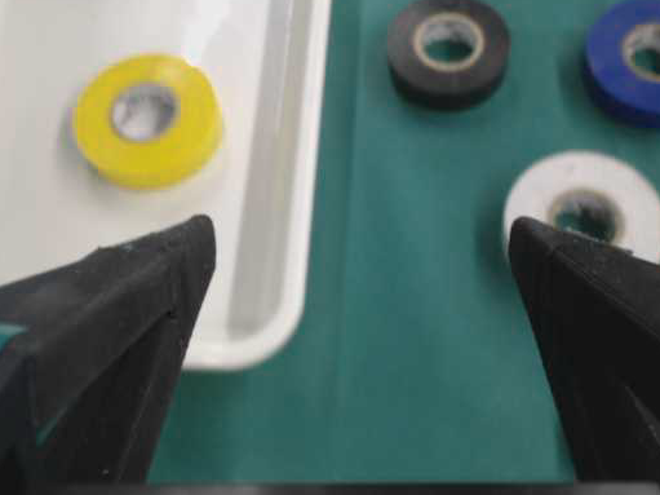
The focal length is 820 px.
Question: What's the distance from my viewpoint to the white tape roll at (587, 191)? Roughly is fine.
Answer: 40 cm, roughly.

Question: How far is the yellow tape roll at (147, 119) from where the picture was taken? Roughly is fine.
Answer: The yellow tape roll at (147, 119) sits about 44 cm away.

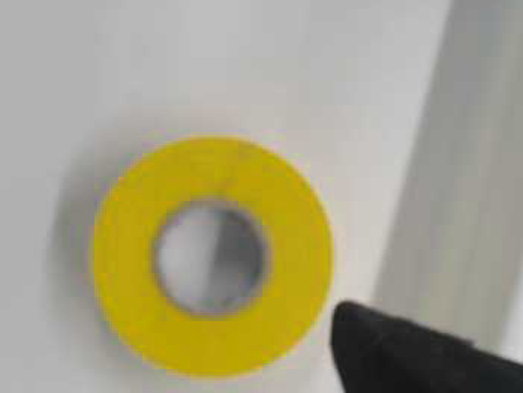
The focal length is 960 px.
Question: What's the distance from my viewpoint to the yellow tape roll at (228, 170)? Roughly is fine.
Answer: 29 cm, roughly.

